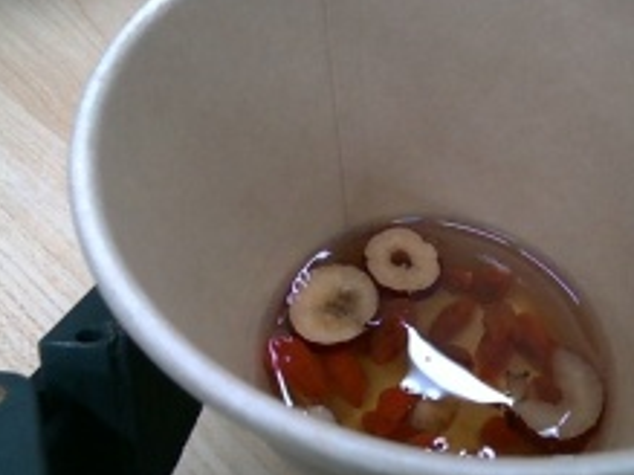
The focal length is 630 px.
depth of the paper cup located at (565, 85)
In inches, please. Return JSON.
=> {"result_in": 3.3}
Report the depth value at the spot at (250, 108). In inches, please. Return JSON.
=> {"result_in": 3.3}
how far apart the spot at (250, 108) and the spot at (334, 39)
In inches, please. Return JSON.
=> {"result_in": 0.6}
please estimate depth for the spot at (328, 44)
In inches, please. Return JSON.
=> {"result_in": 3.4}
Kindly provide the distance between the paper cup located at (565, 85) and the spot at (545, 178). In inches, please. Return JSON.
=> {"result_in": 0.6}
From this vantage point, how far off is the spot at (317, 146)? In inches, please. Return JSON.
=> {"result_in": 3.7}
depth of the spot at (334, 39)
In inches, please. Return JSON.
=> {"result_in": 3.4}
